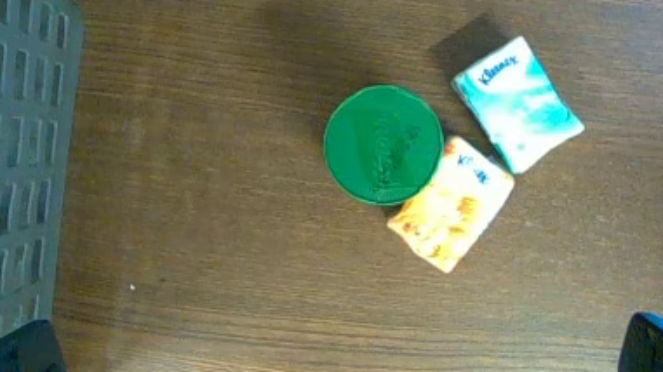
What's the camera depth reading for the spot at pixel 322,291, in centimetres?
Answer:
39.8 cm
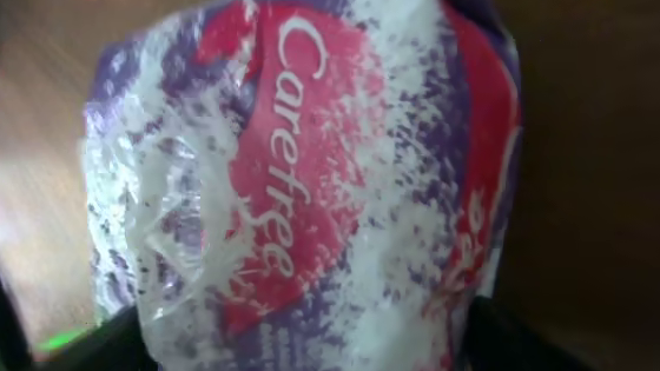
What's the camera depth reading for the spot at pixel 377,101, in centimetres?
Answer:
6.2 cm
